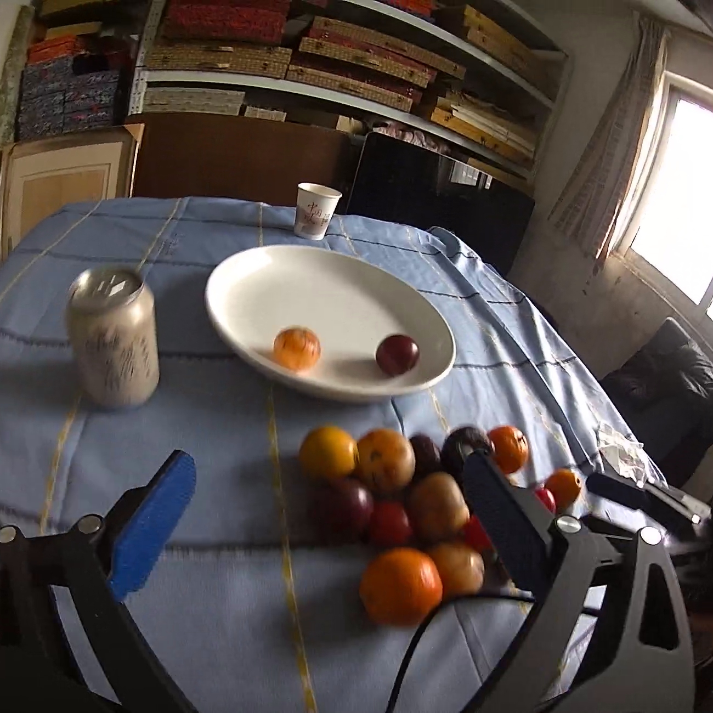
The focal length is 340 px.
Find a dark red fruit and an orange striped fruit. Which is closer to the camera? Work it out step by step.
Dark red fruit: pixel (397, 354), depth ≈ 29.3 cm
Orange striped fruit: pixel (296, 347), depth ≈ 26.4 cm
Compare the depths: 26.4 < 29.3
Closer: orange striped fruit
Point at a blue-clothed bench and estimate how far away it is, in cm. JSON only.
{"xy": [202, 400], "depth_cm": 24.7}
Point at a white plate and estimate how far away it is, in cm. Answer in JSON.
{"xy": [279, 273], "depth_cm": 39.1}
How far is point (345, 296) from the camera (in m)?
0.408
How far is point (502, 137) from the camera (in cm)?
119.6
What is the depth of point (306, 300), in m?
0.380
